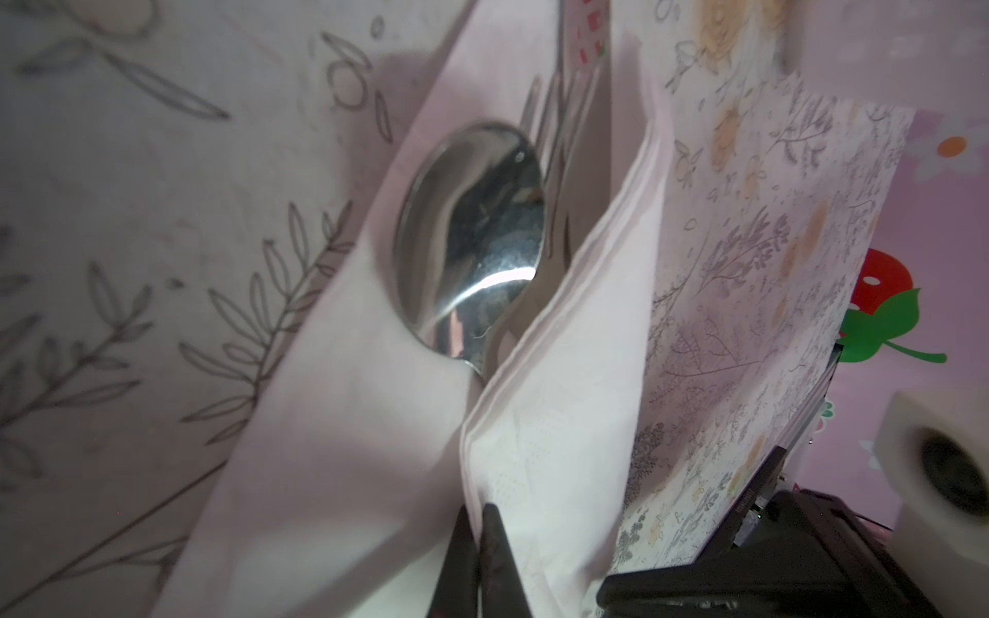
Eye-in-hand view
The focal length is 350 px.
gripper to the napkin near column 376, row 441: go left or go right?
Left.

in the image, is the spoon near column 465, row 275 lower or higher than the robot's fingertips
Higher.

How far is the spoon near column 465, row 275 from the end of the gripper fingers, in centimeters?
Approx. 6.5 centimeters.

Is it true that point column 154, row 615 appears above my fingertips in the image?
No.

